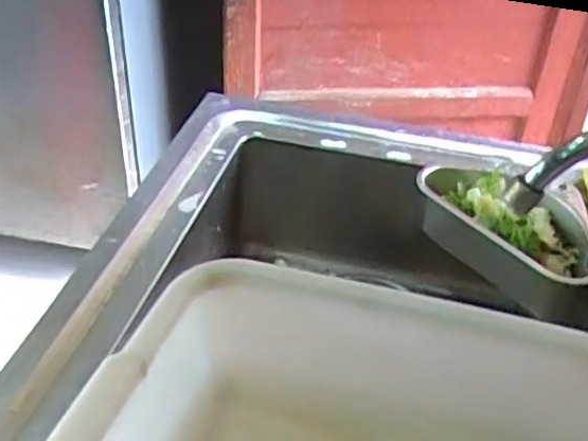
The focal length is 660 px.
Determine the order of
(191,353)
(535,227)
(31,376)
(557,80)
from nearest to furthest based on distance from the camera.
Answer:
(191,353)
(31,376)
(535,227)
(557,80)

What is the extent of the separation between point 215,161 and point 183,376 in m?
0.327

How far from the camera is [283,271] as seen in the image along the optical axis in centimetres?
45.7

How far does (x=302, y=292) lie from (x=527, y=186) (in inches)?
6.75

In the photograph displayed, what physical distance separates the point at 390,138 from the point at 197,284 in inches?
17.59

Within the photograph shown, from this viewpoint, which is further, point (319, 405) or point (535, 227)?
point (535, 227)

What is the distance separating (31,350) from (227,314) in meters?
0.171

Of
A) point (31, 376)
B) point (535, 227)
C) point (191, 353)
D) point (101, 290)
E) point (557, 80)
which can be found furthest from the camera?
point (557, 80)

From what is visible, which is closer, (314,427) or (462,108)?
(314,427)

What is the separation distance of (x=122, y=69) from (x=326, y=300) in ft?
2.902

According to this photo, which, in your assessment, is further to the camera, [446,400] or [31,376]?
[31,376]

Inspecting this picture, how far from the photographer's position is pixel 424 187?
2.380 ft

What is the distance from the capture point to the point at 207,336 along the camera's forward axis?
45.6 centimetres

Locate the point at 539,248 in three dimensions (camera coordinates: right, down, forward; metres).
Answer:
(0.261, 0.030, 0.693)

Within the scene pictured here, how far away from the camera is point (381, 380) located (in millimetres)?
464

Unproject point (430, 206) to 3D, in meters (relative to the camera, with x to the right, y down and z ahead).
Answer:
(0.154, -0.016, 0.739)

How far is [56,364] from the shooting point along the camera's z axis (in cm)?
51.3

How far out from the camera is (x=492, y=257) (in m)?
0.736

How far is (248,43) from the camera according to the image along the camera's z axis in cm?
147.7

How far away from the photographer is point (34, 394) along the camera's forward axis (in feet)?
1.612

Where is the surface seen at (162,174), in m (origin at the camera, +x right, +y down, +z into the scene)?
(-0.137, -0.048, 0.698)

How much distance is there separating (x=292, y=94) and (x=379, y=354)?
100.2 centimetres

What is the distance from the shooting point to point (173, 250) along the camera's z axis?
62.7cm
